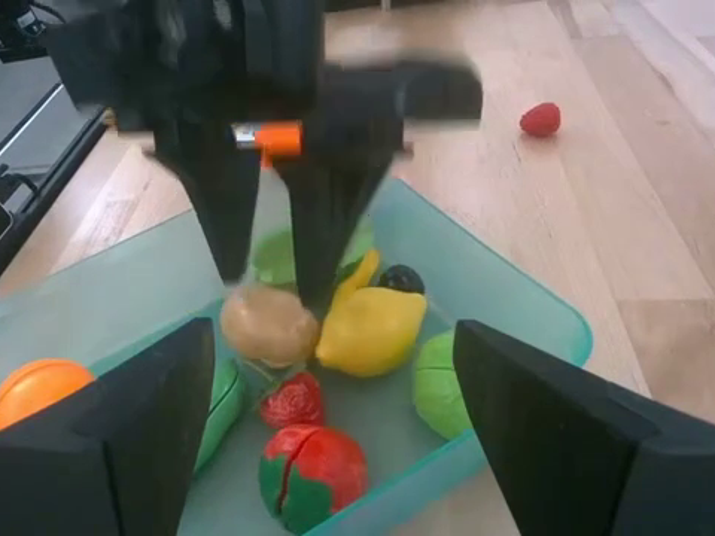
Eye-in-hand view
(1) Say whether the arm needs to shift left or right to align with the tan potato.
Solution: Left
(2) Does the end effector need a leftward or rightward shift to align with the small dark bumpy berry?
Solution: Right
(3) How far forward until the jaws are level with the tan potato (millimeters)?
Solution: Around 122 millimetres
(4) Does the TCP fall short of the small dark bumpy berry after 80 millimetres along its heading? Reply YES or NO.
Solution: YES
